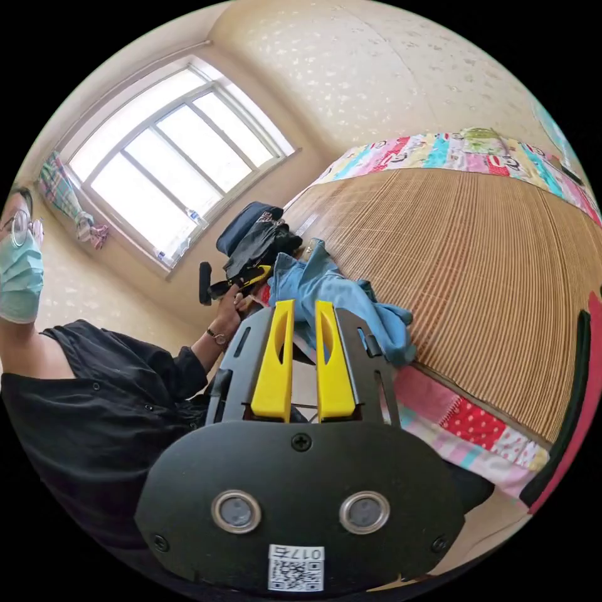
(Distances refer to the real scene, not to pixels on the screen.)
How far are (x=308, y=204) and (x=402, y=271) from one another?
2.844ft

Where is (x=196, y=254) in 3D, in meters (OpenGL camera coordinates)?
(-1.013, 0.508, -1.459)

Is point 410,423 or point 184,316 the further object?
point 184,316

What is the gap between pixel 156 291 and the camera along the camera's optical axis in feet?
4.36

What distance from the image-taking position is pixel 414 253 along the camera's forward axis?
1.345 feet

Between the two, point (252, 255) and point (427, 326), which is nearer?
point (427, 326)

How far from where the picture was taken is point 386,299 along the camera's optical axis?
389 millimetres

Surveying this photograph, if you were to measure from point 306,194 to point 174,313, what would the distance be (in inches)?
64.21

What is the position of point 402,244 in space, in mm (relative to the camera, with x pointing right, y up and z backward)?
(291, 183, -447)

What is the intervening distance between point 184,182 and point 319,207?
1.47 meters

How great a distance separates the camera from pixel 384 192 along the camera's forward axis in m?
0.65

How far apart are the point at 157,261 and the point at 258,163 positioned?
149.3 cm

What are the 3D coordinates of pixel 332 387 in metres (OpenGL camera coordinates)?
(0.012, -0.032, -0.067)

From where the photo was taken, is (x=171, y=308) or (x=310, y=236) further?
(x=171, y=308)

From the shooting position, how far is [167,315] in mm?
1417

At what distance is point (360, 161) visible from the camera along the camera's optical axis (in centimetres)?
104.7

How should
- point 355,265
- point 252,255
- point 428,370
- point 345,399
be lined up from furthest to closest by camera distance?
point 252,255
point 355,265
point 428,370
point 345,399

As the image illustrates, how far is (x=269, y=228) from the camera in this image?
753 mm

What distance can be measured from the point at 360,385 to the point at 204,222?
186.7cm

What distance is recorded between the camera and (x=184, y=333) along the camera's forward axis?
1455 millimetres

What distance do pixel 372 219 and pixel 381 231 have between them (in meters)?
0.10

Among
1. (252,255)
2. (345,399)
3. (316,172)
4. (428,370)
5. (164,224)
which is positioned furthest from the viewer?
(316,172)

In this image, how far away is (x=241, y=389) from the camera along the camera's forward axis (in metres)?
0.07
